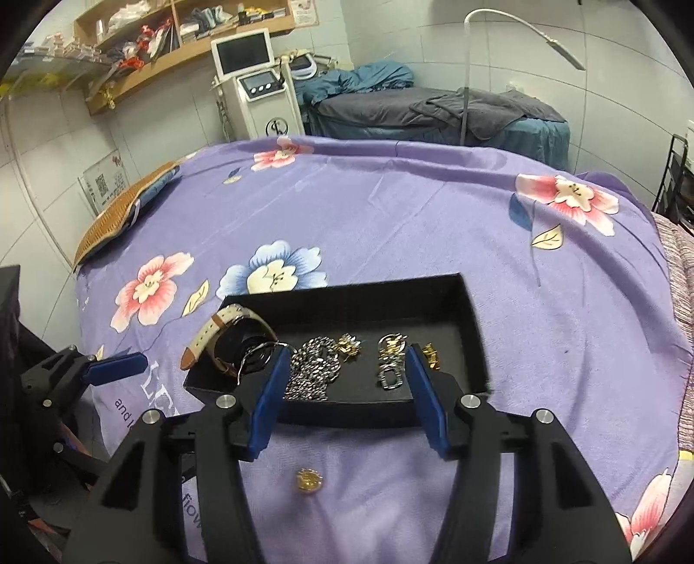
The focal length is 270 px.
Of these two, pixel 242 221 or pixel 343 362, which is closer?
pixel 343 362

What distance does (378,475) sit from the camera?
125mm

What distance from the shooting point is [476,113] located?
0.62 metres

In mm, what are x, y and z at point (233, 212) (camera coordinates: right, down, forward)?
(-199, -120, 431)

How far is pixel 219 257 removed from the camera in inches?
13.43

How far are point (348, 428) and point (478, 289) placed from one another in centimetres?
15.6

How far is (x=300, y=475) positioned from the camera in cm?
13.2

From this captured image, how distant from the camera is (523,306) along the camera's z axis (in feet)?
0.60

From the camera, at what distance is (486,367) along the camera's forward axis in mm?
121

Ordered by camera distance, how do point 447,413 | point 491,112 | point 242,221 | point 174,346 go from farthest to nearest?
point 491,112, point 242,221, point 174,346, point 447,413

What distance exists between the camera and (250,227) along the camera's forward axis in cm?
38.4

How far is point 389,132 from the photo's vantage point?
962 mm

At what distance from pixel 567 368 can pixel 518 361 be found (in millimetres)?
41

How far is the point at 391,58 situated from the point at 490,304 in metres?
2.27

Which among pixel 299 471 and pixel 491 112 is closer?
pixel 299 471

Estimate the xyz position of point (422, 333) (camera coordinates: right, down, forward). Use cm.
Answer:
(5.8, 4.1, 19.7)

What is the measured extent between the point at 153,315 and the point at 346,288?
0.850 feet

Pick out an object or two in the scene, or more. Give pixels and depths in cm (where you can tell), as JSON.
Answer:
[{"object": "black open jewelry box", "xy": [347, 295], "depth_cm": 20.0}, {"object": "silver chain", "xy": [312, 369]}, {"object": "screen", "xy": [256, 82], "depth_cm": 109.5}, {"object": "bedspread", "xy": [433, 216], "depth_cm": 30.8}, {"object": "woven pillow", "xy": [113, 226]}, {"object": "massage bed", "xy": [433, 113], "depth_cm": 71.9}]
